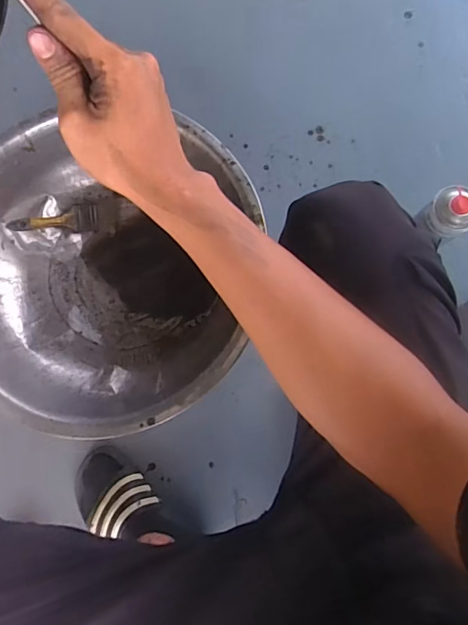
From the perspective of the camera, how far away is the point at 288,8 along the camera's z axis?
2.720 ft

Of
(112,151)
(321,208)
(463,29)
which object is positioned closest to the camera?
(112,151)

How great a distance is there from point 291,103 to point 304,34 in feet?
0.45

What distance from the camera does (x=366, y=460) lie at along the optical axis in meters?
0.32

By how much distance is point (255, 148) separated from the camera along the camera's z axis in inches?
32.65

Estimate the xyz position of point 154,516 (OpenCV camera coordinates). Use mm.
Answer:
(-122, 308, 770)

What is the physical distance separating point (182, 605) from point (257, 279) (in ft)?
0.92

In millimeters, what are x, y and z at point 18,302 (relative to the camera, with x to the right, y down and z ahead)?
(-372, -22, 820)

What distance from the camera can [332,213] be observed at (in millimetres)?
355

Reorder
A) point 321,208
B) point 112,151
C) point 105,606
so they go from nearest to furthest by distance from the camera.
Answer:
point 112,151 → point 321,208 → point 105,606

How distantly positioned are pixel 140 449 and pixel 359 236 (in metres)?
0.62

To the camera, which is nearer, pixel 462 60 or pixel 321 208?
pixel 321 208

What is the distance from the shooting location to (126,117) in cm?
28.4

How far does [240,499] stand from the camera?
0.82 m

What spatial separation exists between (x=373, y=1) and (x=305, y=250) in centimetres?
71.5

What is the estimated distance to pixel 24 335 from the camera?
816 millimetres

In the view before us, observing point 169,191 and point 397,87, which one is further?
point 397,87

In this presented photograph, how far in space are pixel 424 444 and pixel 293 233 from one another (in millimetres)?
179

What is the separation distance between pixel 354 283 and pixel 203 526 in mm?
610

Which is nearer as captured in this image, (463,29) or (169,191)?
(169,191)

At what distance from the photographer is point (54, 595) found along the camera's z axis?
15.45 inches

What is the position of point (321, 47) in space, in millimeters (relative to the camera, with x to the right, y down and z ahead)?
(166, -501, 816)

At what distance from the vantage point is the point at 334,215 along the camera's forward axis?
0.35 metres
